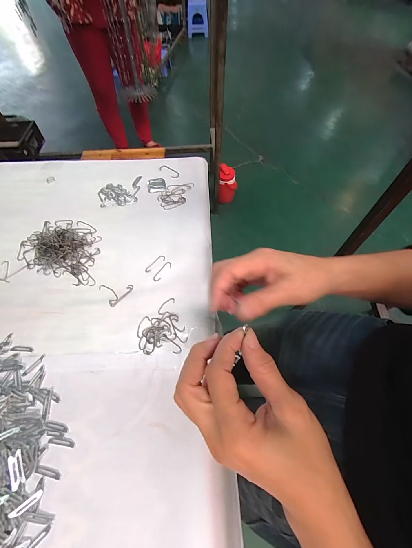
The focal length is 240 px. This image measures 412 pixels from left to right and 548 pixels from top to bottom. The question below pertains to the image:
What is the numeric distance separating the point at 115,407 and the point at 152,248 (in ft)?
0.806

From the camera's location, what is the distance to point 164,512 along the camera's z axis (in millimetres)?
252

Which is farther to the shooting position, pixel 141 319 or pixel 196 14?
pixel 196 14

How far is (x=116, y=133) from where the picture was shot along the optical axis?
53.55 inches

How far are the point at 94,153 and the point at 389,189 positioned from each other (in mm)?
828

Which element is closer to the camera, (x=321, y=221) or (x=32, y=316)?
(x=32, y=316)

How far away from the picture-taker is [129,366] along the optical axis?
12.93 inches

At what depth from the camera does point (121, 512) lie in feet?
0.834

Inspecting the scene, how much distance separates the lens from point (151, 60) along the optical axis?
1145 millimetres

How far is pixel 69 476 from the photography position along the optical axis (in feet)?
0.888

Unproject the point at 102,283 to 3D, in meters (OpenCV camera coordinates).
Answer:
(-0.168, 0.016, 0.390)

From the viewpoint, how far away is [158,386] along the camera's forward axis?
31.8cm

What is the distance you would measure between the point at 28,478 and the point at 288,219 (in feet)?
6.340

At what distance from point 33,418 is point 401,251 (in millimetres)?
482

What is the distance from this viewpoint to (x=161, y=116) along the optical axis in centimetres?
169.3

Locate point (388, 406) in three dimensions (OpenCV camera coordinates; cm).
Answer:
(21.5, 15.7, 28.3)

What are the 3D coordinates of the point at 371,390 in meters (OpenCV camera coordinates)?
(0.205, 0.144, 0.297)

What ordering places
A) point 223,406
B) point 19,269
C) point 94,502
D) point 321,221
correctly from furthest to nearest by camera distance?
point 321,221, point 19,269, point 94,502, point 223,406

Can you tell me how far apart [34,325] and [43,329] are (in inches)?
0.65

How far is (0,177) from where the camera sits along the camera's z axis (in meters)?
0.474

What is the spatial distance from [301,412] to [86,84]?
1.663 metres

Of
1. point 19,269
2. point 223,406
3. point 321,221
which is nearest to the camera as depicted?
point 223,406

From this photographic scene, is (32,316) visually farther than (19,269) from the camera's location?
No
